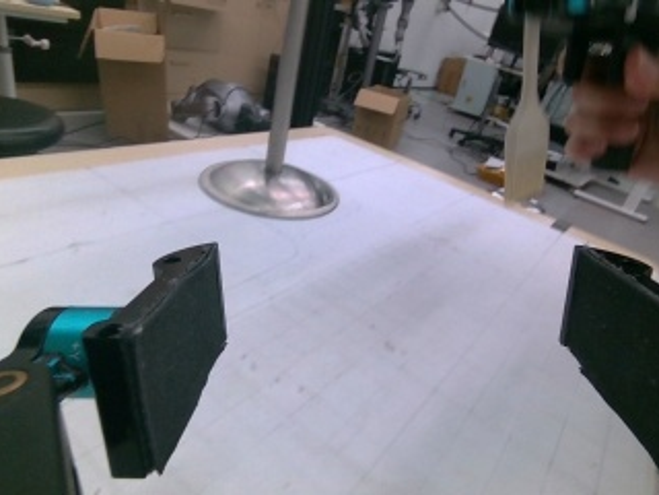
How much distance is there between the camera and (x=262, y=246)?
14.78 inches

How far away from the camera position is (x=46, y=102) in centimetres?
210.5

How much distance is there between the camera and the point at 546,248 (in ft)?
1.641

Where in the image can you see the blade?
[526,135]

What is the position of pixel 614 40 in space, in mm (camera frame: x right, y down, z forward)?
(156, -113, 235)

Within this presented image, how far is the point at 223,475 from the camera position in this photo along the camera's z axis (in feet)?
0.645

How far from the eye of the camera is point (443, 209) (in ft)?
1.774

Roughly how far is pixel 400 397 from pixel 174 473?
125 millimetres

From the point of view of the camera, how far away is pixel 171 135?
2.359m

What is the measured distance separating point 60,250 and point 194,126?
7.676 feet

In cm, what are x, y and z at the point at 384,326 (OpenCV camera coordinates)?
(3.9, 5.5, 31.2)

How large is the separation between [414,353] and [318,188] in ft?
0.836

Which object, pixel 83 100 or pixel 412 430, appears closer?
pixel 412 430

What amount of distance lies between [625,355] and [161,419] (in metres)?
0.080

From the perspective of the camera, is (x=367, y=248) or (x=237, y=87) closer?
(x=367, y=248)

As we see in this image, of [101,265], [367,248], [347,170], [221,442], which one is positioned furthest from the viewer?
[347,170]

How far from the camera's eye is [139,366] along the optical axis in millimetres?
65

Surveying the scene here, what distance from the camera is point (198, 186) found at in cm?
45.3
